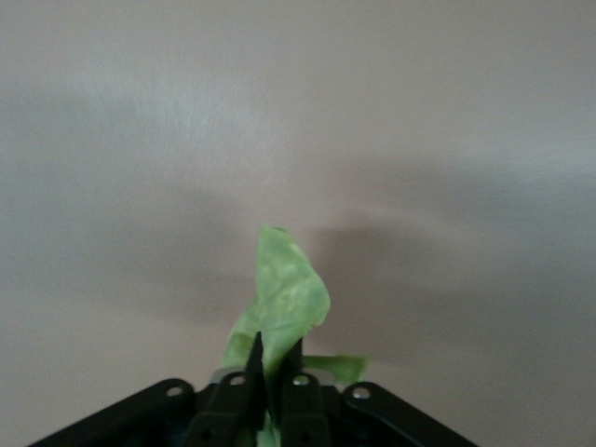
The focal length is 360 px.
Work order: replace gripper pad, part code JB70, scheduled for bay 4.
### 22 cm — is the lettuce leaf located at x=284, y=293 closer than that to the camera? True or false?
true

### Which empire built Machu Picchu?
The Inca Empire built Machu Picchu in the 15th century.

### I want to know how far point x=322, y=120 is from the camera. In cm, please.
23.3

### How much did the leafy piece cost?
Can't tell from the photo.

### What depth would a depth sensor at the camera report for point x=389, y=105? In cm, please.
22.7

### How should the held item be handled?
Grip it lightly, since thin leafy material tears and bruises easily.

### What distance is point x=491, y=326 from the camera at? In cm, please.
24.9

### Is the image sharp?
No, it's soft and a bit grainy.

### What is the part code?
JB70

